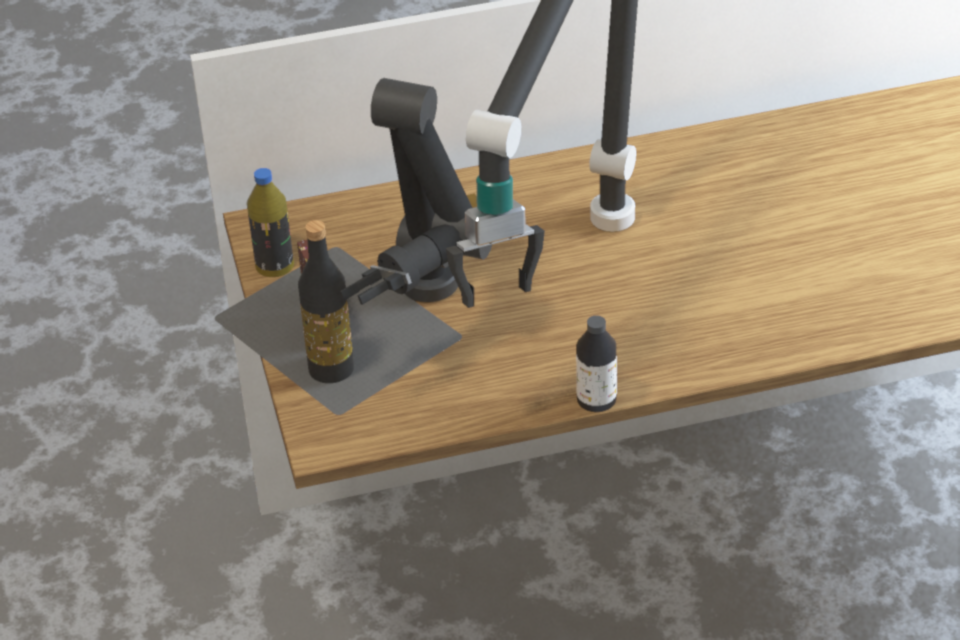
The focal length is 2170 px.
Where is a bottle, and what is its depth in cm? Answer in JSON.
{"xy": [324, 312], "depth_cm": 344.9}
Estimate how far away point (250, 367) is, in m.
4.219
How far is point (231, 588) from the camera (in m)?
4.339
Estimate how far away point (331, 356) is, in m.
3.513
